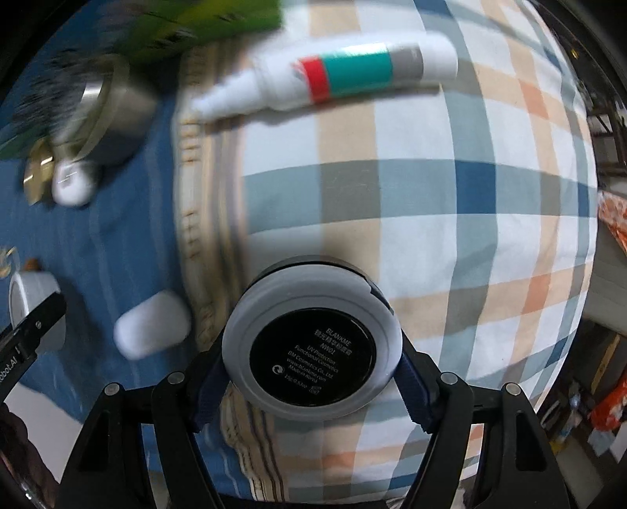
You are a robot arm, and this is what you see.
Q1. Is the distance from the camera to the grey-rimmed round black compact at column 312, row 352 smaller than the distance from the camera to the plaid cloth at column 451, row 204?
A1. yes

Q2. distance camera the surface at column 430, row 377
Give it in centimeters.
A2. The camera is 7.4 cm from the surface at column 430, row 377.

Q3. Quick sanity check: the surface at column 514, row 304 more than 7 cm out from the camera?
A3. yes

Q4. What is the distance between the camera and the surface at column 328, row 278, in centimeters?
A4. Looks like 8.4 cm.

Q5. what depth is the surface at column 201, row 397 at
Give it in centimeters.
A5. 6.7 cm, roughly.

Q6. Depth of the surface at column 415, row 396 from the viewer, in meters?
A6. I'd estimate 0.073 m.

